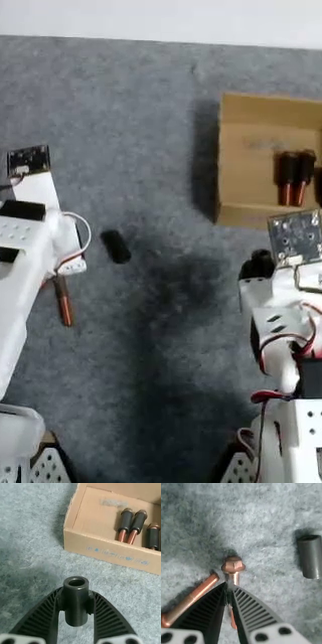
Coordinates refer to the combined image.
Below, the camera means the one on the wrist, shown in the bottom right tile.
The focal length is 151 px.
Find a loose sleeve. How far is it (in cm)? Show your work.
Position in the image: (311, 557)
Endpoints: (308, 534), (312, 578)
Apparent size = sqrt((312 - 308)**2 + (578 - 534)**2) = 44 px
Actual size ~ 3.7 cm
Distance from the camera = focal length * actual size / apparent size = 151 * 3.7 / 44 = 12.7 cm
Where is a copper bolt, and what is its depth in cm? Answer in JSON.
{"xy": [233, 566], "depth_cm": 12.4}
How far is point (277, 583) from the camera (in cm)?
14.1
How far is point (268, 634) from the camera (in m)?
0.07
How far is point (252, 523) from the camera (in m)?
0.12
